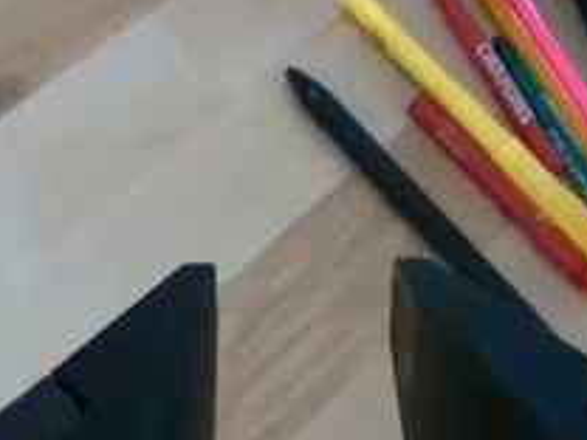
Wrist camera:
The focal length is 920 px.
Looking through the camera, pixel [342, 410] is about 27.6 cm away.
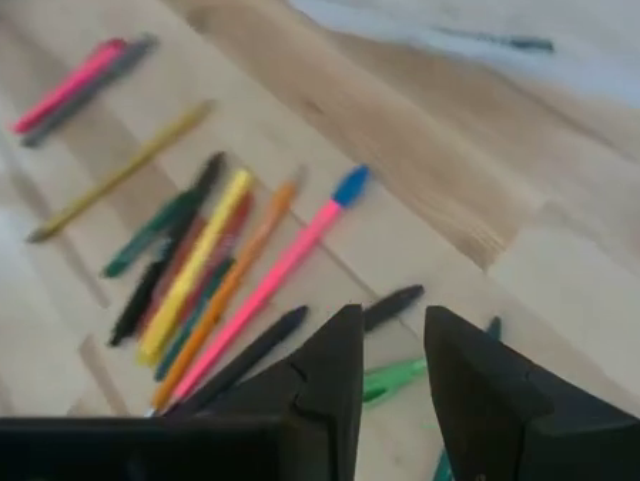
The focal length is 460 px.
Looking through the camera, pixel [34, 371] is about 35.0 cm away.
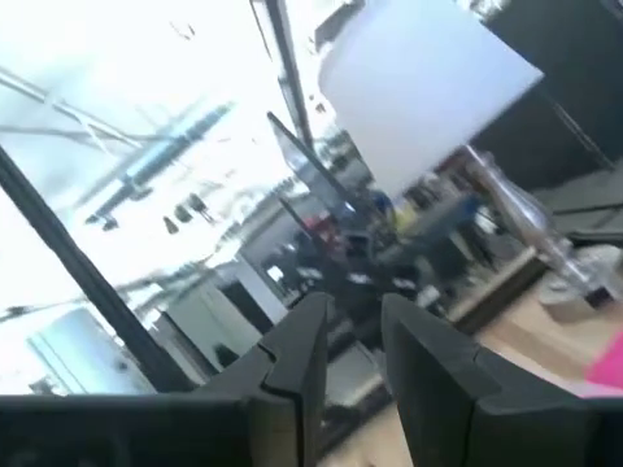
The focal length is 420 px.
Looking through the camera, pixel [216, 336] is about 464.7 cm away.
